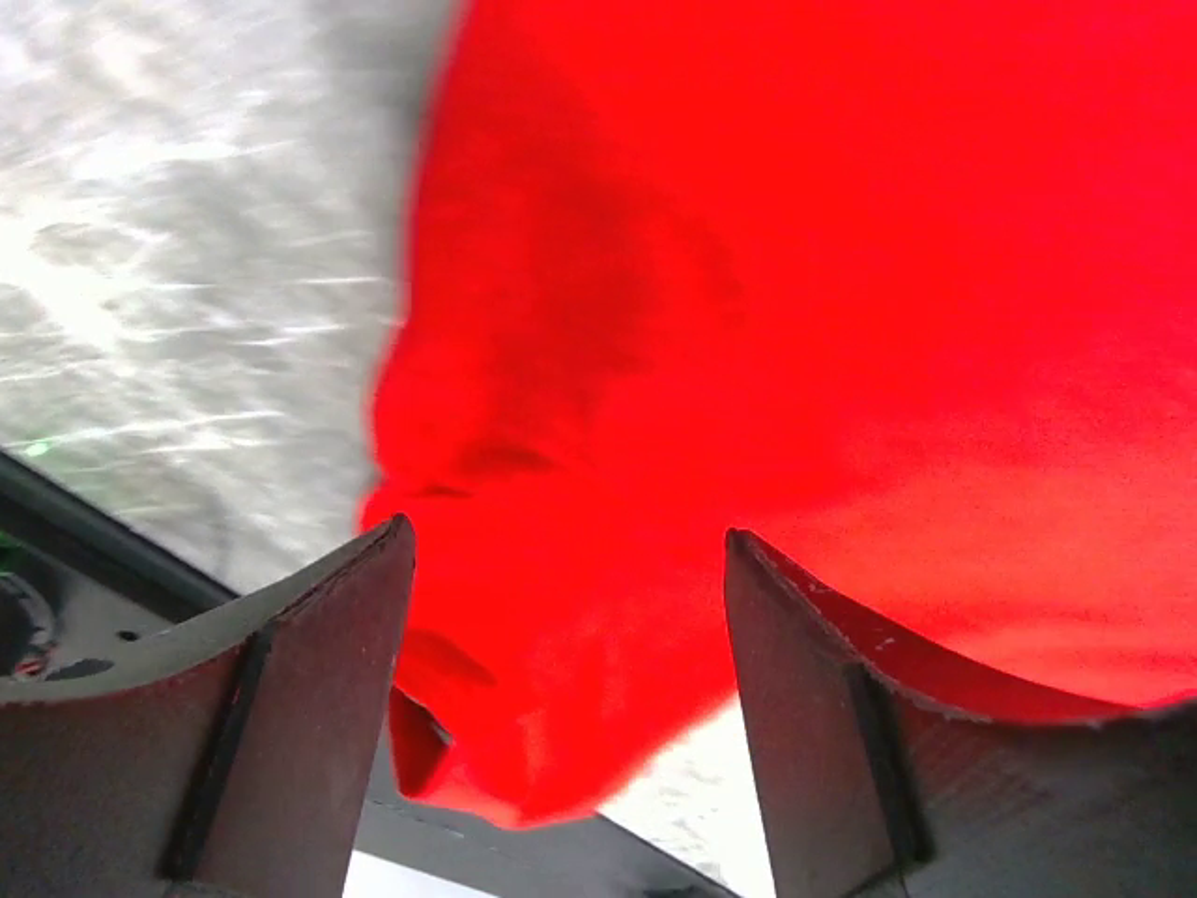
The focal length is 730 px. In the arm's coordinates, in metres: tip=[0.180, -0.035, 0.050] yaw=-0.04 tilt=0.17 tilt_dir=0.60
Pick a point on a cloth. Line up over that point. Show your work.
Cloth: pixel (829, 279)
Going straight down, the gripper lands at: (549, 402)
Gap right in the picture: about 0.063 m
Gap up in the picture: about 0.032 m
Picture right, in the arm's axes = (cos(yaw), sin(yaw)) = (cos(-0.04), sin(-0.04)) = (0.999, -0.040)
Picture up, in the arm's axes = (-sin(yaw), cos(yaw)) = (0.040, 0.999)
Move = gap right * picture right + gap up * picture up = 0.063 * (0.999, -0.040) + 0.032 * (0.040, 0.999) = (0.064, 0.029) m
Target = tip + move = (0.180, -0.035) + (0.064, 0.029) = (0.244, -0.006) m
Length of the move = sqrt(0.064^2 + 0.029^2) = 0.070 m
Lined up before the move (within 0.02 m)? 0.070 >= 0.02, so no
